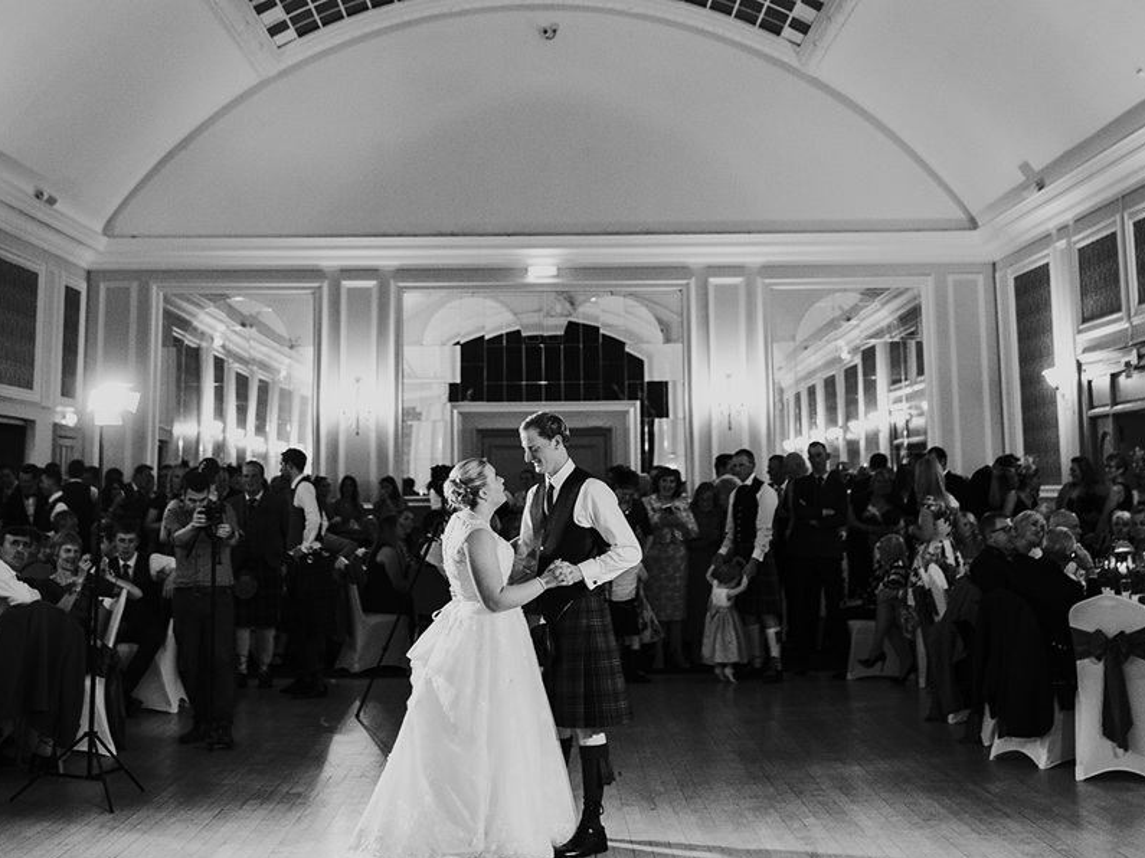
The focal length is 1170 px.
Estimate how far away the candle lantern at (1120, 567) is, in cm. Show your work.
Edges: (1122, 540), (1120, 594)
Physical size: about 29.2 cm
Size in the image = sqrt((1122 - 1120)^2 + (594 - 540)^2) = 54 px
Depth = focal length * physical size / size in the image = 1170 * 29.2 / 54 = 632.7 cm
